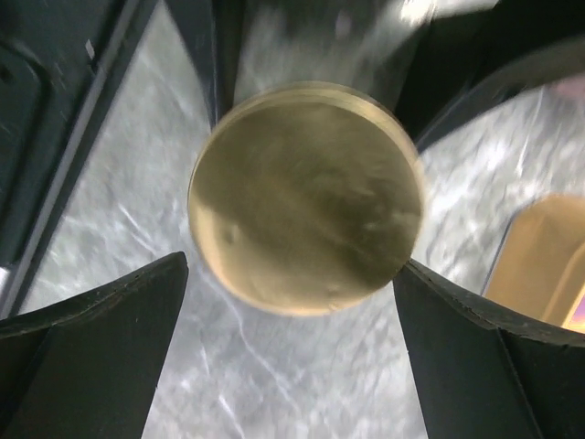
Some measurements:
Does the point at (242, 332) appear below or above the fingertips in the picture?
The point at (242, 332) appears below the fingertips in the picture.
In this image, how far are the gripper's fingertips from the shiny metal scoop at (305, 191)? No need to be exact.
The fingertips are 0.04 m from the shiny metal scoop at (305, 191).
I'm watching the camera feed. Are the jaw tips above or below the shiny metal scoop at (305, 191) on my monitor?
The jaw tips appear below the shiny metal scoop at (305, 191) in the image.
